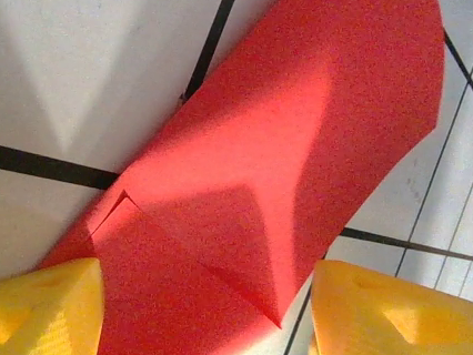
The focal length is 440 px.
Input: Distance, please: fingertips to the red paper at (x=290, y=139). No need to be exact.
Output: approximately 2 inches
